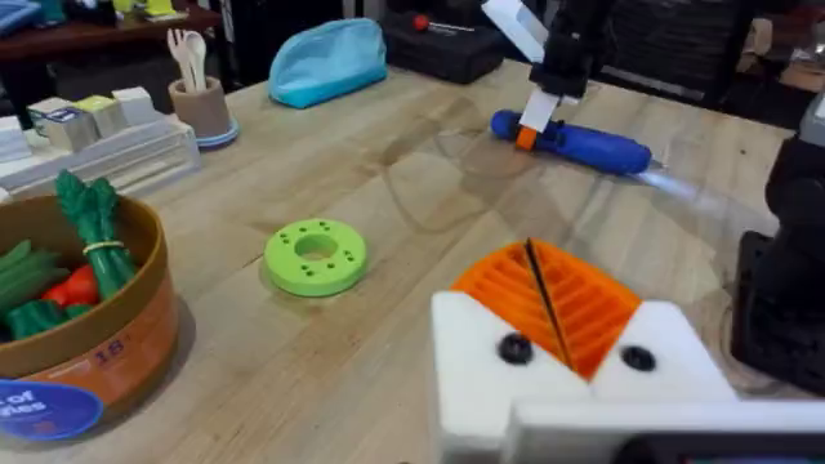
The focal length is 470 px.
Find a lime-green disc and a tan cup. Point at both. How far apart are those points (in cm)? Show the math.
Lime-green disc: at (316, 249), depth ≈ 43.1 cm
Tan cup: at (201, 110), depth ≈ 54.5 cm
Offset in the image plane ≈ 22.2 cm
Depth offset = 54.5 - 43.1 = 11.4 cm
Total distance = √(offset in the image plane² + depth offset²) = √(22.2² + 11.4²) = 25.0 cm
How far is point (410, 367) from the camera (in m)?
0.343
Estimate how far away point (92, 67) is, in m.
2.177
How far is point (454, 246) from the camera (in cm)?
46.0
